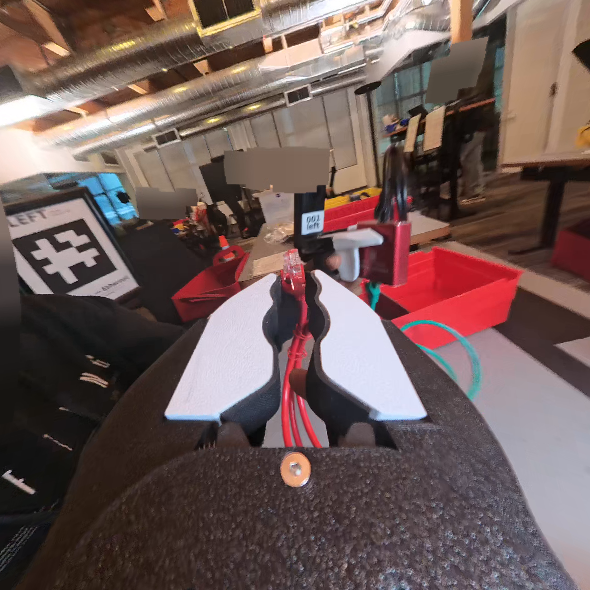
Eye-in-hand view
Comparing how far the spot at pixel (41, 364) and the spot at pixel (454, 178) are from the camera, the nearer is the spot at pixel (41, 364).
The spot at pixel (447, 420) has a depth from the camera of 0.062 metres.
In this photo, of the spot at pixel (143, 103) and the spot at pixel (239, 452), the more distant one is the spot at pixel (143, 103).
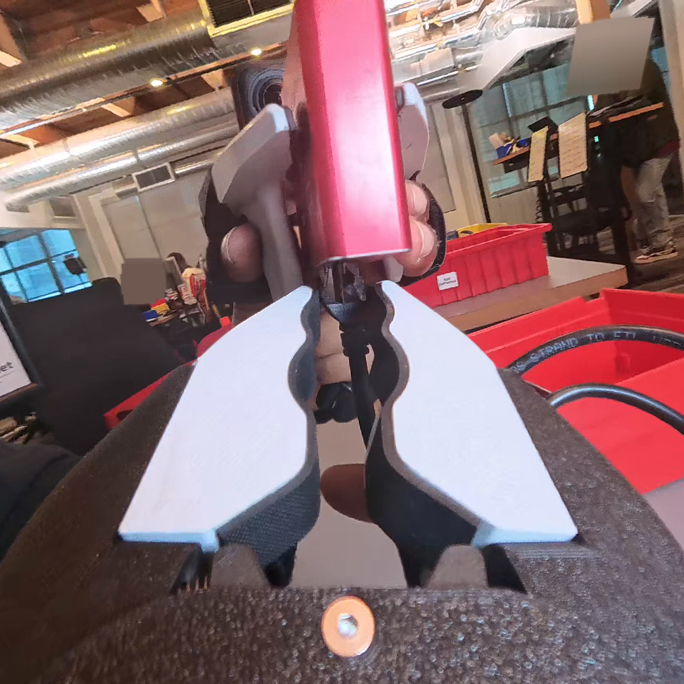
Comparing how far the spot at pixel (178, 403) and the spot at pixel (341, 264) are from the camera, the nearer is the spot at pixel (178, 403).
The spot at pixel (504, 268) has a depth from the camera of 0.874 metres.
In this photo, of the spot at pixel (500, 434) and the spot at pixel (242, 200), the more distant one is the spot at pixel (242, 200).
